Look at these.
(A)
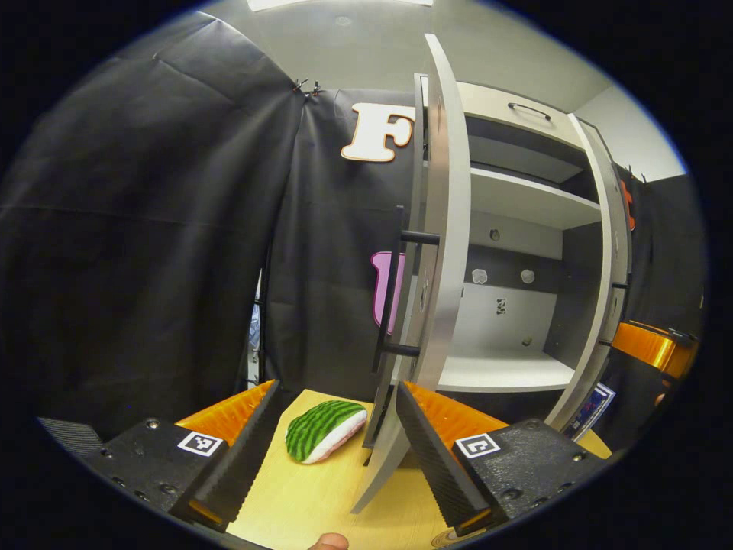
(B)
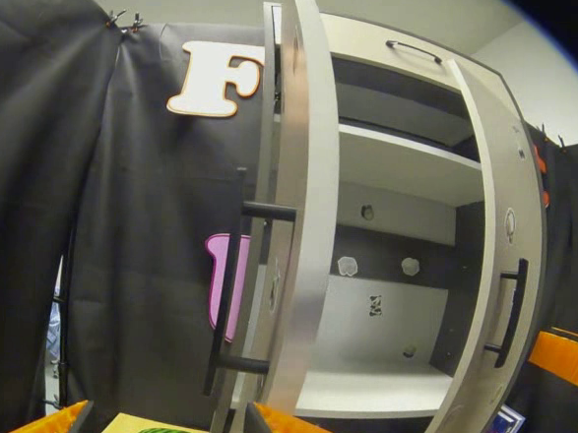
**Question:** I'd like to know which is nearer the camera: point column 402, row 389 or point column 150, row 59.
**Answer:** point column 402, row 389

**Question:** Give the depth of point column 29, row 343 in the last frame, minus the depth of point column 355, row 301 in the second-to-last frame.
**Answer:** -31.5 cm

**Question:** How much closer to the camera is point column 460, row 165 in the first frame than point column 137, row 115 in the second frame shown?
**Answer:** 59.3 cm

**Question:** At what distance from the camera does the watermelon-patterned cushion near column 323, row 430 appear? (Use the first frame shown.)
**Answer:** around 43.2 cm

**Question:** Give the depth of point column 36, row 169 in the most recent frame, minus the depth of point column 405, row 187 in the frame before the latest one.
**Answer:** -24.9 cm

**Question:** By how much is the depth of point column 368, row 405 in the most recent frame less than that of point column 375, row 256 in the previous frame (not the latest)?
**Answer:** 32.7 cm

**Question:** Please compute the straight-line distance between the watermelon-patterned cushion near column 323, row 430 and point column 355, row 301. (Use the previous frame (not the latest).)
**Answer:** around 43.2 cm

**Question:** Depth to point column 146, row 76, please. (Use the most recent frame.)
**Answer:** around 76.2 cm

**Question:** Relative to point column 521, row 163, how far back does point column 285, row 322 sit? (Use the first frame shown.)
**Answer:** around 20.2 cm

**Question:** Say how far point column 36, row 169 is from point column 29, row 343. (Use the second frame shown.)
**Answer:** around 42.0 cm

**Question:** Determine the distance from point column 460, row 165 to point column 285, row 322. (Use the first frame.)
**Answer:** around 72.0 cm

